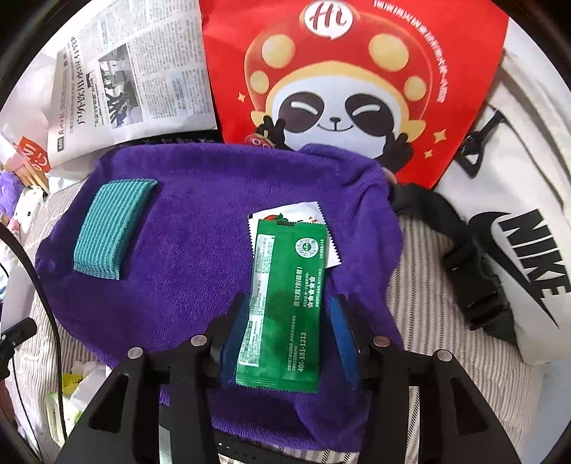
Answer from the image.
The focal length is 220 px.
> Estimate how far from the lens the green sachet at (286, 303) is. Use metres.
about 0.14 m
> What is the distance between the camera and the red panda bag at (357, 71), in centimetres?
about 12 cm
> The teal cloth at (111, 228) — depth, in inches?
about 6 in
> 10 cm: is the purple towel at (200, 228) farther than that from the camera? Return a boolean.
true
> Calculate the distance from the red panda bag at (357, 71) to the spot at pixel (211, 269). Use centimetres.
about 19 cm
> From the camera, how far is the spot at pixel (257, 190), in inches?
about 8 in
